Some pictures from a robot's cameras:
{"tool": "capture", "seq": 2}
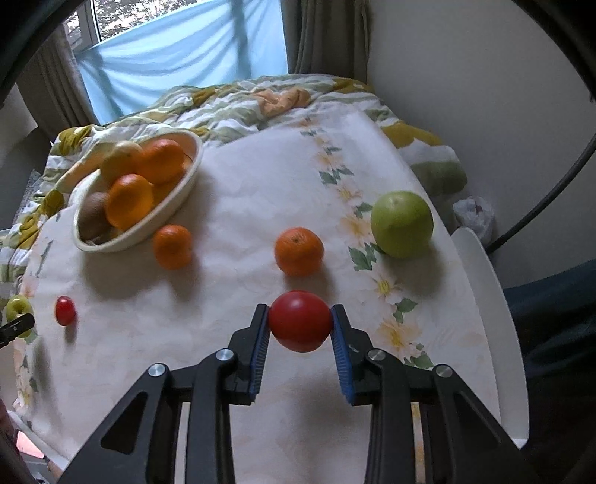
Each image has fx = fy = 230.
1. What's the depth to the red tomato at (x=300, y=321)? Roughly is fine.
0.10 metres
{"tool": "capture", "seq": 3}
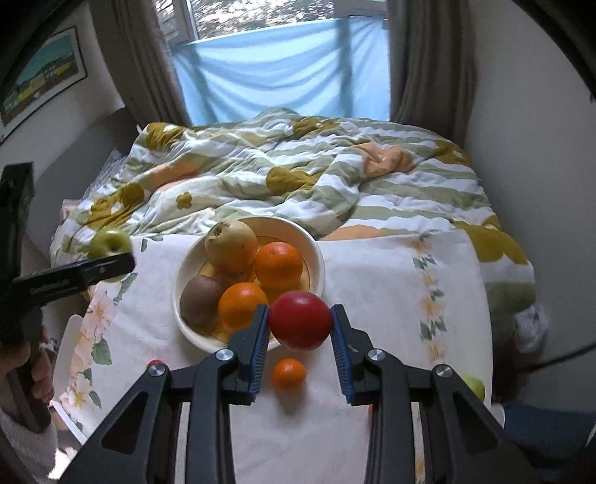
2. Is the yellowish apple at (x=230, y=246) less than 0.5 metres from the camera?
yep
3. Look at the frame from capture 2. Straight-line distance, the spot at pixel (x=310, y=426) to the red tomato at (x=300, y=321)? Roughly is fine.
0.09 metres
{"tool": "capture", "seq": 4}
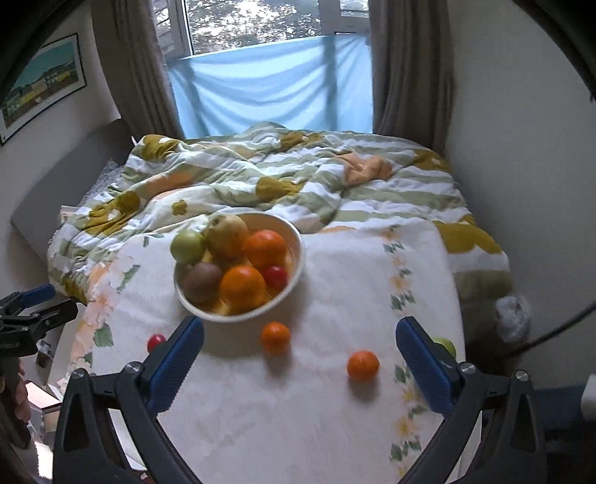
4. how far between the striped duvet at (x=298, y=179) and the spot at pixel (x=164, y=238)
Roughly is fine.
0.55 metres
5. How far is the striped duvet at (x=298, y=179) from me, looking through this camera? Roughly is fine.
0.83 metres
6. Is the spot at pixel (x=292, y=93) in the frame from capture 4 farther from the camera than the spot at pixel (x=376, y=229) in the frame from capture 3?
yep
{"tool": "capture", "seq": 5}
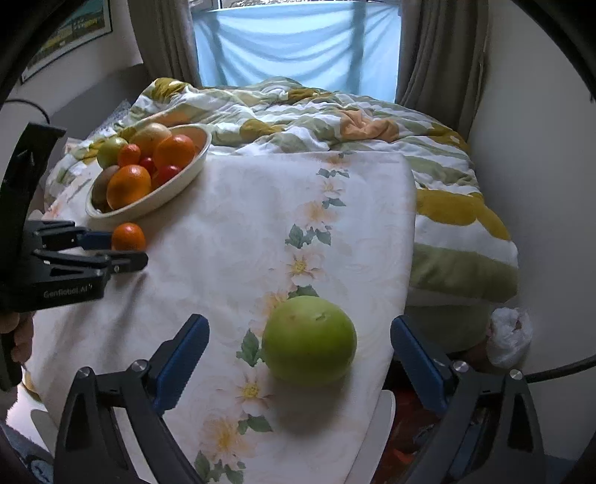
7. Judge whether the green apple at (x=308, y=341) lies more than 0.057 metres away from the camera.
yep
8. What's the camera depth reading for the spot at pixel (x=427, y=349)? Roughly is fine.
0.08 metres
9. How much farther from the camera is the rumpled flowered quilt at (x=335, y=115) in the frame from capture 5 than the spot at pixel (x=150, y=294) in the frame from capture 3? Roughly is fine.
0.34 metres
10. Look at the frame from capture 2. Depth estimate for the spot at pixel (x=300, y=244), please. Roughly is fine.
0.16 metres
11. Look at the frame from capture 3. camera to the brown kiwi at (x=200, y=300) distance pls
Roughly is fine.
0.24 metres
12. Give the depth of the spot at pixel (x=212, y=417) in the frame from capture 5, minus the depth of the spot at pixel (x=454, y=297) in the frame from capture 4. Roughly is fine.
-0.15 metres
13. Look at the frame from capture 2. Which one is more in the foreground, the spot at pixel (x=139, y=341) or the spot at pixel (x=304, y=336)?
the spot at pixel (x=304, y=336)
